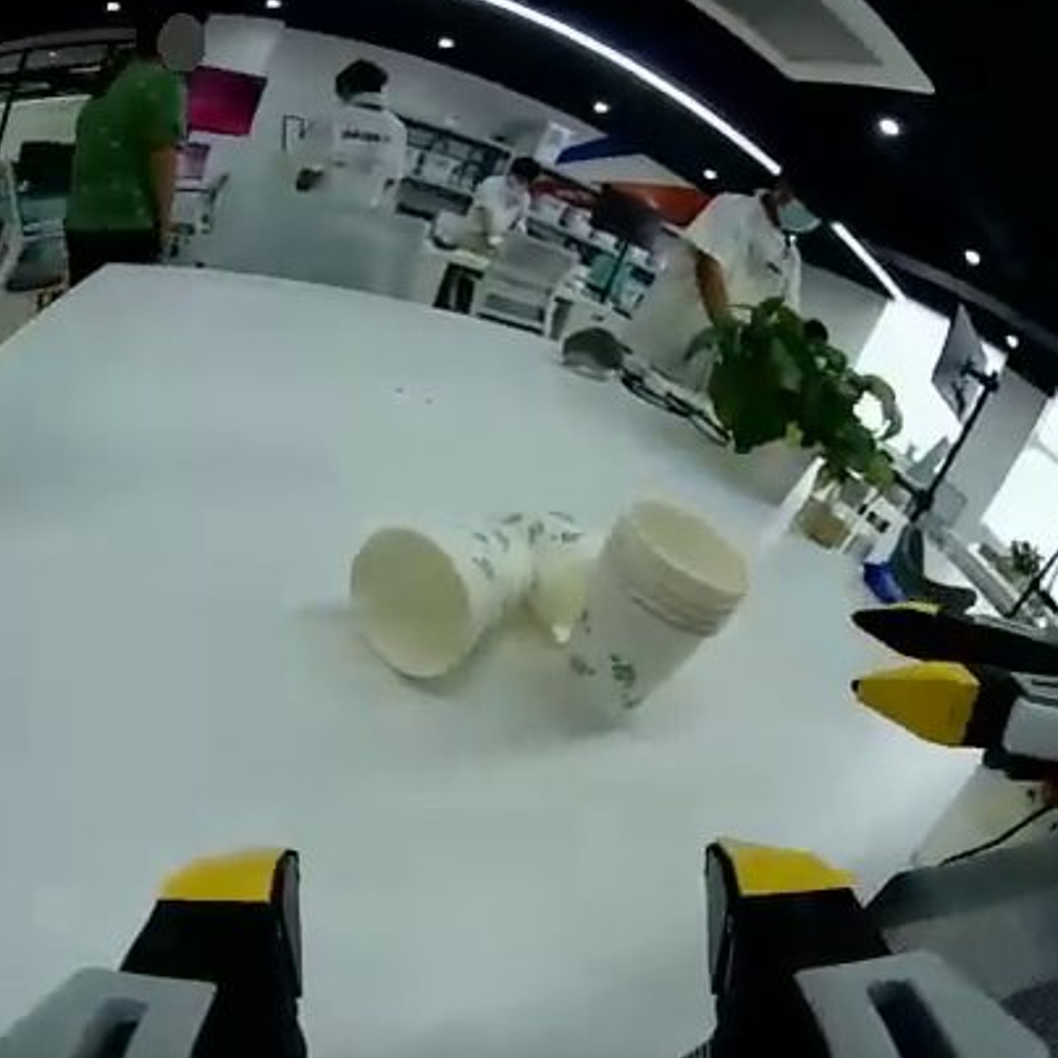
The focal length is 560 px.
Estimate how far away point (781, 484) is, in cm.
82.4
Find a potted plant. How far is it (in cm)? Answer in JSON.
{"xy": [786, 392], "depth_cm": 70.1}
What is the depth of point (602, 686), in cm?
28.4
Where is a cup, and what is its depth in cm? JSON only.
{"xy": [670, 581], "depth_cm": 24.0}
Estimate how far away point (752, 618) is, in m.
0.469
